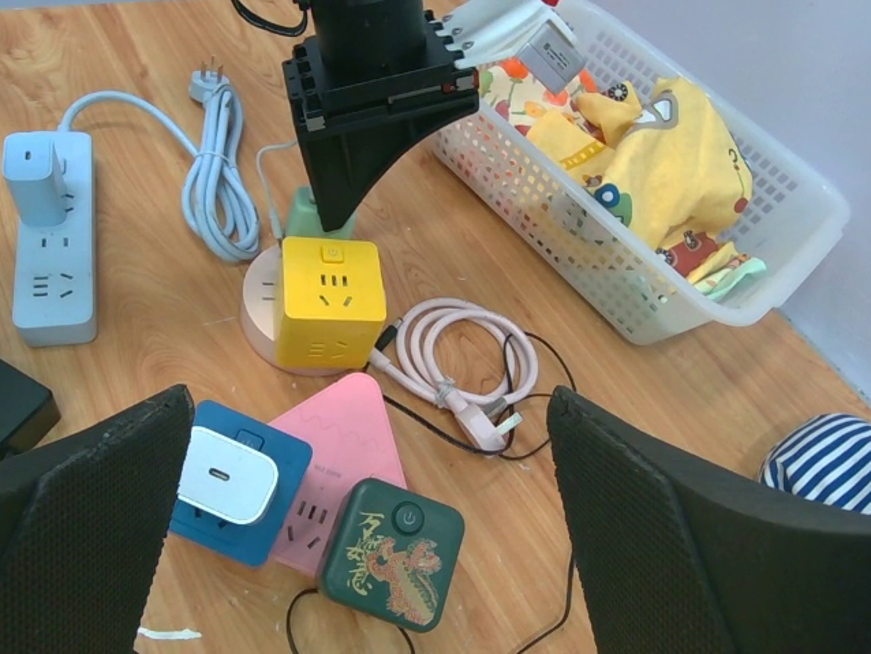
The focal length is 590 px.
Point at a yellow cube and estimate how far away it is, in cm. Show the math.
Location: (331, 298)
Opposite edges: (331, 239), (331, 367)
Span in pixels = 367 − 239 = 128 px
True span ≈ 8.0 cm
Depth = focal length × true span ÷ span in pixels = 590 × 8.0 ÷ 128 = 36.9 cm
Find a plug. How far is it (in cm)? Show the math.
Location: (33, 168)
Opposite edges: (27, 132), (41, 227)
Span in pixels = √((41 − 27)² + (227 − 132)²) = 96 px
True span ≈ 5.9 cm
Depth = focal length × true span ÷ span in pixels = 590 × 5.9 ÷ 96 = 36.3 cm
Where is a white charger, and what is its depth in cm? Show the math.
Location: (230, 473)
Opposite edges: (210, 512), (241, 443)
Span in pixels = √((241 − 210)² + (512 − 443)²) = 76 px
True span ≈ 2.7 cm
Depth = focal length × true span ÷ span in pixels = 590 × 2.7 ÷ 76 = 21.0 cm
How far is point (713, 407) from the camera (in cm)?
48.6
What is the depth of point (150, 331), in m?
0.394
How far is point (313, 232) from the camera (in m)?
0.379
